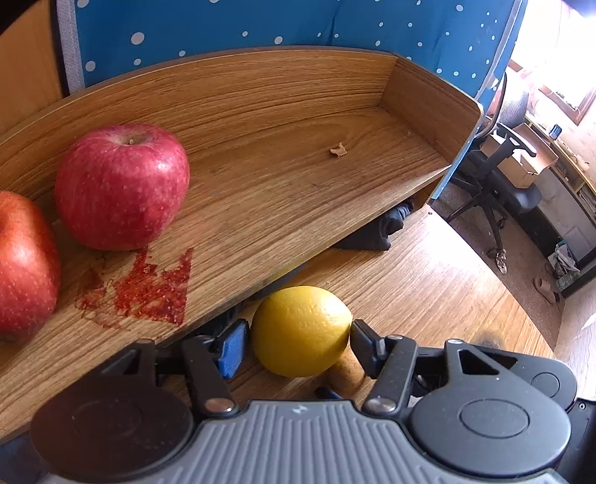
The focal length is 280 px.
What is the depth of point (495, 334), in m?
0.22
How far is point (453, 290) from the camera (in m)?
0.23
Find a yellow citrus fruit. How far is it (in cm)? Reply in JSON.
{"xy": [301, 325], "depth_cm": 13.2}
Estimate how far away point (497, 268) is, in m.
1.29
